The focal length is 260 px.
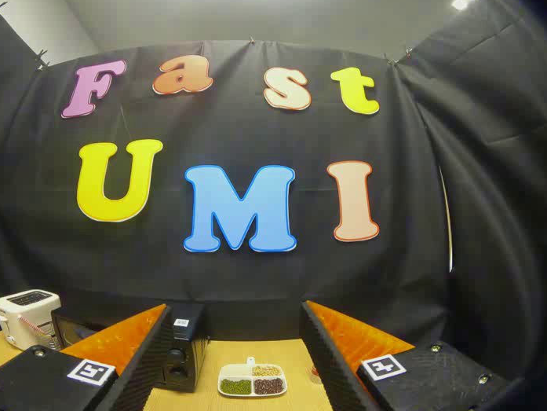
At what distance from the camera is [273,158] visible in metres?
0.835

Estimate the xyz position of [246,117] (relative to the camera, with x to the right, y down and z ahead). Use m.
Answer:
(-0.088, -0.361, 0.858)

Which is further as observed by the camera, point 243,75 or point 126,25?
point 126,25

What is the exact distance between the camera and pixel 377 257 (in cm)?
81.4

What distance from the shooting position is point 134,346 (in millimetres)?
86

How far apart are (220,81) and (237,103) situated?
15.4 centimetres

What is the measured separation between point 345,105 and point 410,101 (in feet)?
1.272

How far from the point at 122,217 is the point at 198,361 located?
0.550 meters

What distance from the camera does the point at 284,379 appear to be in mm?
466

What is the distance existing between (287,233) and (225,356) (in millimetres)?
466

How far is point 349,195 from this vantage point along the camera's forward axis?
84.2cm

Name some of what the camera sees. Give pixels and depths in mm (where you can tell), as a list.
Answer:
- oven (178,354): 364 mm
- white toaster (25,316)

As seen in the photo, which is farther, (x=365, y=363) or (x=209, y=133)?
(x=209, y=133)

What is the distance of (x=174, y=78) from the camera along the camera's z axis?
87.0cm

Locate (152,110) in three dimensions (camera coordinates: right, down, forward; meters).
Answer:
(-0.443, -0.412, 0.808)

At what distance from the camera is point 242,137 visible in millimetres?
836

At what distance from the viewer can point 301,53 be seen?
3.341 feet

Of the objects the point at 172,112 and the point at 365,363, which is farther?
the point at 172,112
